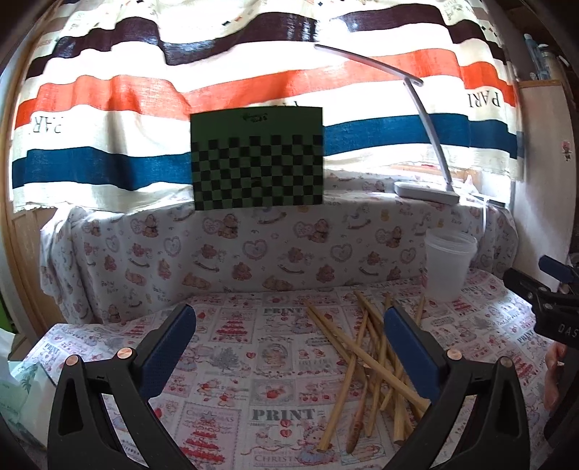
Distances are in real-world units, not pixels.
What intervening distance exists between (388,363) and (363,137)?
39.7 centimetres

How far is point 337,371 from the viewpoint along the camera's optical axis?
19.6 cm

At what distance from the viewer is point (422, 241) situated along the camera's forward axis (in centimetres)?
35.0

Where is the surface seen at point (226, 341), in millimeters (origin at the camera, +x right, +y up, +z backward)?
(-74, -120, -242)

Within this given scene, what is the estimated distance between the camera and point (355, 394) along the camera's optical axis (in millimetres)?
164

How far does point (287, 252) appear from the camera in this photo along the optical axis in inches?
13.12

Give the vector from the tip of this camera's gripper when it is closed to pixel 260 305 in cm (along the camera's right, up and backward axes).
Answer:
(-4.1, -6.0, -18.6)

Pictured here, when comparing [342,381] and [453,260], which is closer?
[342,381]

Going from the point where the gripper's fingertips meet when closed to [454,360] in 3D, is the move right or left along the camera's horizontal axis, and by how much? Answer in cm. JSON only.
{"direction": "right", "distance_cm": 5.8}

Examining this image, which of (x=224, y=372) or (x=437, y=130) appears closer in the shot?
(x=224, y=372)

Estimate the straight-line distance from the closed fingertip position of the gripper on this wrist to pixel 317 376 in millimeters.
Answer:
121

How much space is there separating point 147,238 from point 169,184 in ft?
0.325

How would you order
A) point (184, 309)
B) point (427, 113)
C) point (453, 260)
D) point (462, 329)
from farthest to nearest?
point (427, 113) → point (453, 260) → point (462, 329) → point (184, 309)

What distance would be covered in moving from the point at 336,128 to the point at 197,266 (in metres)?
0.360

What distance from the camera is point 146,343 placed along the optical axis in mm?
64

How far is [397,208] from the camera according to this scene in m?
0.326

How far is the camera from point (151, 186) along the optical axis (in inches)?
12.56

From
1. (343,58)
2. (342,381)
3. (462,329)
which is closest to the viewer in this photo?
(342,381)

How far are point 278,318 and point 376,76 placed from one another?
0.483m

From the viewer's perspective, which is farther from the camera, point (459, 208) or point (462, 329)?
point (459, 208)

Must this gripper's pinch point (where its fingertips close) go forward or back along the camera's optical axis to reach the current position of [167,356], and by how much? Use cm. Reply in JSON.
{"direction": "back", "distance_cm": 6.2}

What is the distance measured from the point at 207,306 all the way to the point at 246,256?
0.097m

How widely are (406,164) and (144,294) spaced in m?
0.583

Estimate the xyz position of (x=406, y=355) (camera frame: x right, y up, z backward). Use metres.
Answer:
(0.049, -0.047, -0.074)

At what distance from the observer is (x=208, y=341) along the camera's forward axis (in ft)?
0.781

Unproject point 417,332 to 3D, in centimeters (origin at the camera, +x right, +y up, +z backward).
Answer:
(5.2, -3.7, -7.3)

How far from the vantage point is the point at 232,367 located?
0.203 meters
